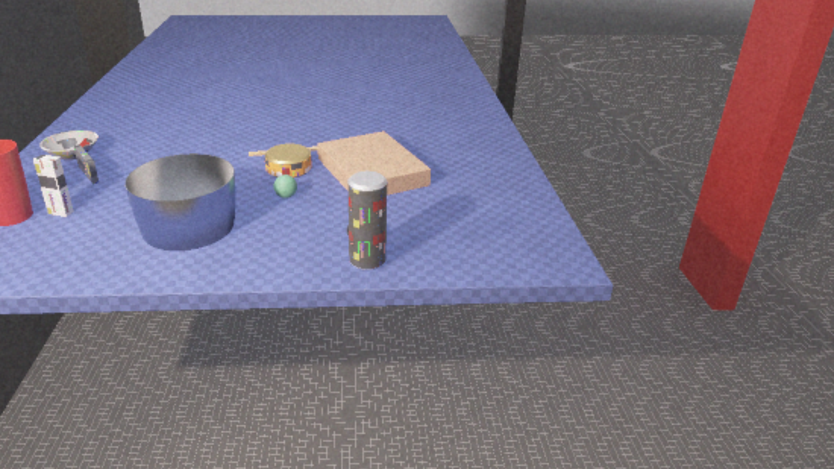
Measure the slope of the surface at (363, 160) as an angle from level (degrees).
0
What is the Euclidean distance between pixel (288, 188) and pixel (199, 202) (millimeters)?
188
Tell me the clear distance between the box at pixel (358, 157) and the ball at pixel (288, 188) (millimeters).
83
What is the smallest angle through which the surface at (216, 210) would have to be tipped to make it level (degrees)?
86
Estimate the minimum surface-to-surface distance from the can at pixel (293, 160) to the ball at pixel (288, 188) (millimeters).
45
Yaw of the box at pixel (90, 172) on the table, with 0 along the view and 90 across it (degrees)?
42
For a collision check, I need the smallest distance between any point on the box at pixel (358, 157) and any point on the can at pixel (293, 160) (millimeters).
23
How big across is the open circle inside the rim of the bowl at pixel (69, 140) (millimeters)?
95
